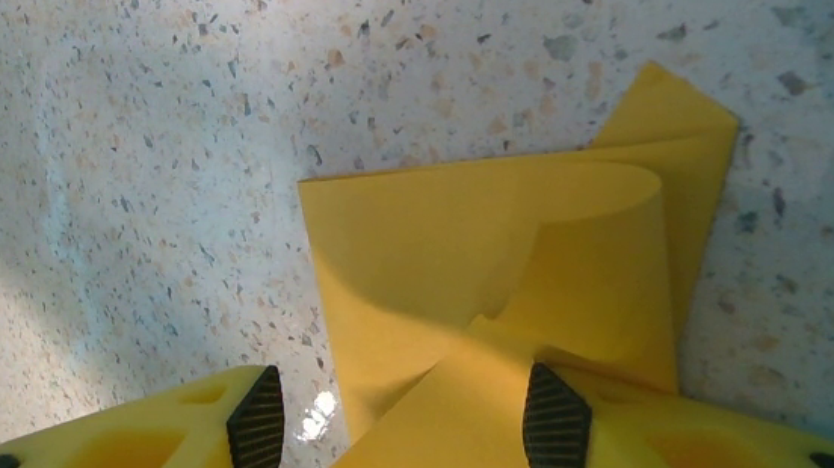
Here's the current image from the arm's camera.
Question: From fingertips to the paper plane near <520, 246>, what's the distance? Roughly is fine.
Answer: Close to 0.03 m.

